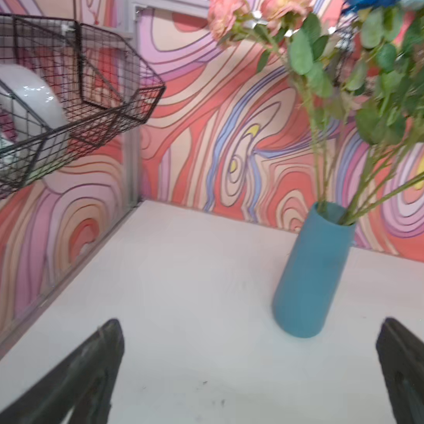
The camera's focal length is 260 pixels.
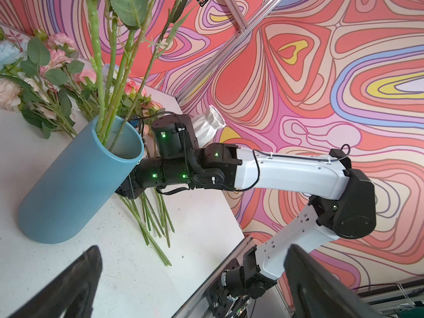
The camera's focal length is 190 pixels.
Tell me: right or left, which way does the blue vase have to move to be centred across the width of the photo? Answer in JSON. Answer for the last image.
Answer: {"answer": "right"}
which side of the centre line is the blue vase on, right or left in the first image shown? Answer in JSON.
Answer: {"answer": "right"}
